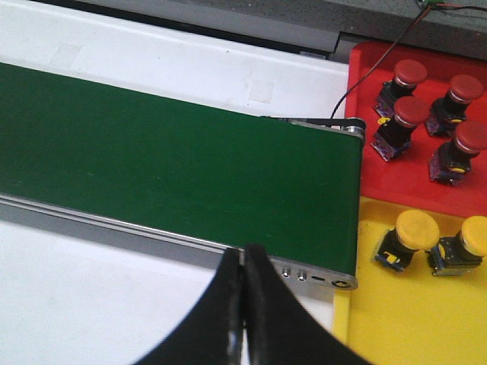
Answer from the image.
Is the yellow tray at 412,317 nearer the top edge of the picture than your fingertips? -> No.
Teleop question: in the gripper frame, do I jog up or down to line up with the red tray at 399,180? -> Down.
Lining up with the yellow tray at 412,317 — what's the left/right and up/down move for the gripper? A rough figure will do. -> 16 cm right / 19 cm down.
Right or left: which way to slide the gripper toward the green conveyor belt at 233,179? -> Left.
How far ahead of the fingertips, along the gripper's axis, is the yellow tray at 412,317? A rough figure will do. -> 20 cm.
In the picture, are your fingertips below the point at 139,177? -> Yes.
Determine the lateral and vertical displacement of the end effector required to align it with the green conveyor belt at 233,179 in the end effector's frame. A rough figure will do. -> 1 cm left / 6 cm down.
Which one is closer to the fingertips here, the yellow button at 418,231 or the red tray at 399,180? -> The yellow button.
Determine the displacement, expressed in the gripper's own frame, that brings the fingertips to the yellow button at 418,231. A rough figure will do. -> 15 cm right / 9 cm down / 19 cm forward.
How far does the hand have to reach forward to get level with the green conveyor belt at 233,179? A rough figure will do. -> 23 cm.
